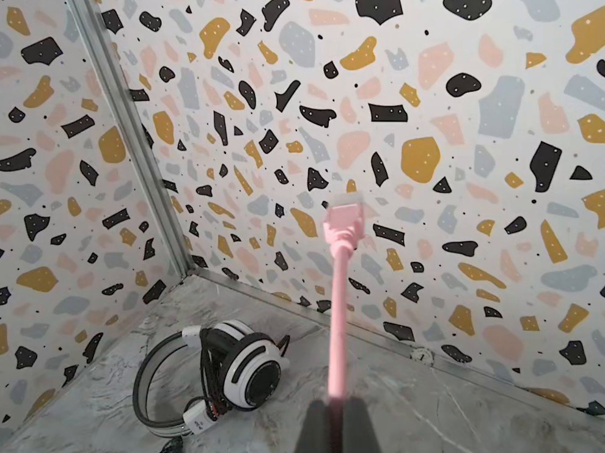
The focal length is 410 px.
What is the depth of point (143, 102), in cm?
76.9
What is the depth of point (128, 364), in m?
0.740
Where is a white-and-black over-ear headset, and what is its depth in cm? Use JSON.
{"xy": [242, 358], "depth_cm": 59.9}
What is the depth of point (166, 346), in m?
0.690
